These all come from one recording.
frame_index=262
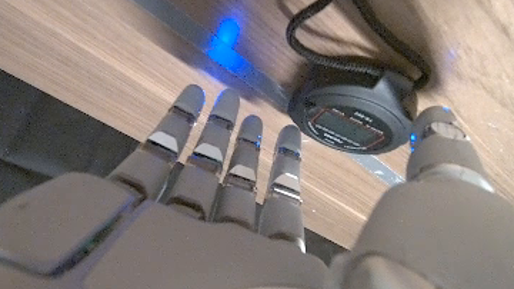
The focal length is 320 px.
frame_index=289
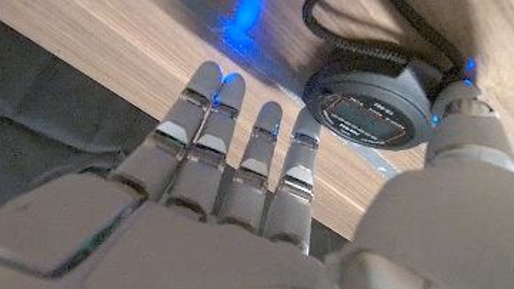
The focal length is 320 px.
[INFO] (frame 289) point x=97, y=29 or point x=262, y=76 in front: Point x=262, y=76.
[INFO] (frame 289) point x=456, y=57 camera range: 4.5 inches.
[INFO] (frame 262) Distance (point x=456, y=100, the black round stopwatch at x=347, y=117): 2.0 inches.
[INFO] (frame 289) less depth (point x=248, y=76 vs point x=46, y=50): Point x=248, y=76.
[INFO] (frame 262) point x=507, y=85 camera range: 5.0 inches.
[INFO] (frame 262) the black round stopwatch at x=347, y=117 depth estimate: 5.6 inches.
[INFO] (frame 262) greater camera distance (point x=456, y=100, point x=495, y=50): Point x=456, y=100.
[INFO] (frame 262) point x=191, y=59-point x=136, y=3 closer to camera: Point x=136, y=3.
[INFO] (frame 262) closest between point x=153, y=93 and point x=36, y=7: Point x=36, y=7.
